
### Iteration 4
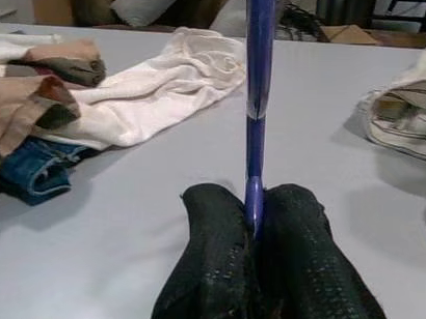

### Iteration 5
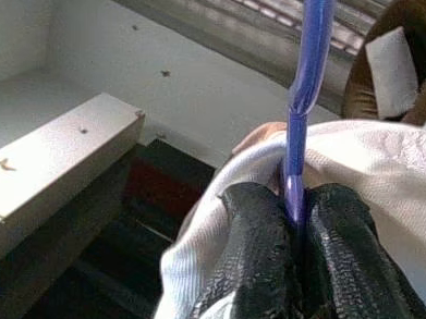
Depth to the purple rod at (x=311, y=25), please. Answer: That's 7.0 centimetres.
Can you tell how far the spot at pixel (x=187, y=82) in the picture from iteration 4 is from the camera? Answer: Looks like 50.6 centimetres.
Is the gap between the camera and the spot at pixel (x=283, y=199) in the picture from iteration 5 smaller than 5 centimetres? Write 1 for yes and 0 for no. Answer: 0
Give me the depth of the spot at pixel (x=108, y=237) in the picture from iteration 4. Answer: Its depth is about 28.5 centimetres.
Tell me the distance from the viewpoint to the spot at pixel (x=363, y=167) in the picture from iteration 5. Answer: Maybe 11.3 centimetres.
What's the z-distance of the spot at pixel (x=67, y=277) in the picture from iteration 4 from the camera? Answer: I'd say 25.3 centimetres.
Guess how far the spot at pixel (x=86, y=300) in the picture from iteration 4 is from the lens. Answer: Around 23.8 centimetres.
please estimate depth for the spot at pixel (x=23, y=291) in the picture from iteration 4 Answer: 24.2 centimetres from the camera.
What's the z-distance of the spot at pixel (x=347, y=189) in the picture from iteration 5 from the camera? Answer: I'd say 8.8 centimetres.
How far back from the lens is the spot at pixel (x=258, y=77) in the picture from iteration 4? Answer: It's 8.6 centimetres away.
